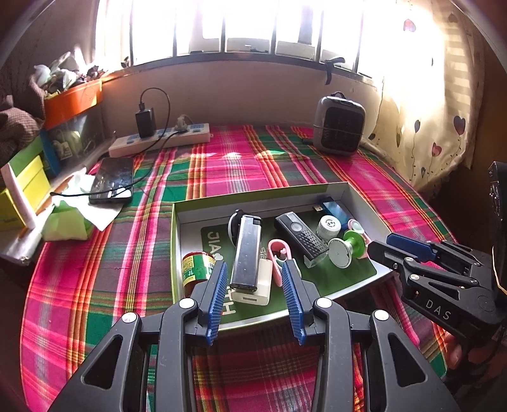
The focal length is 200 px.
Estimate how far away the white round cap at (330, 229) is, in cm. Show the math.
Real span ≈ 2.7 cm
Edge pixels: (318, 222), (338, 234)
Apparent span = sqrt((338 - 318)^2 + (234 - 222)^2) = 23 px
Depth = focal length * real span / apparent span = 200 * 2.7 / 23 = 23.5 cm
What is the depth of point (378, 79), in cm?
43.2
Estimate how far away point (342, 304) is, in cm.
16.4
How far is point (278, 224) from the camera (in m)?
0.212
